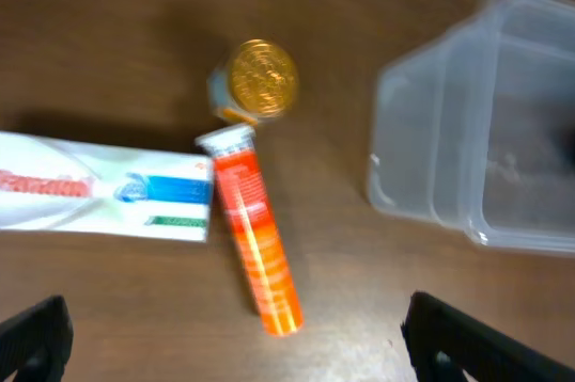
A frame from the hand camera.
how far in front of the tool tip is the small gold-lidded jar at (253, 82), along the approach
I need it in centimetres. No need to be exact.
13 cm.
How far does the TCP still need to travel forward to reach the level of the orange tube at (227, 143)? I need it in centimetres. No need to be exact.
13 cm.
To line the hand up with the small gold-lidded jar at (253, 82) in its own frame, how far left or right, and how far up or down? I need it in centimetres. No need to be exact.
Right: 1 cm, up: 4 cm.
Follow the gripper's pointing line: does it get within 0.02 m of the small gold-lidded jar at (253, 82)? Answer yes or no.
No.
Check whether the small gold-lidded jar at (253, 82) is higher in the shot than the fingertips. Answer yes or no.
Yes.
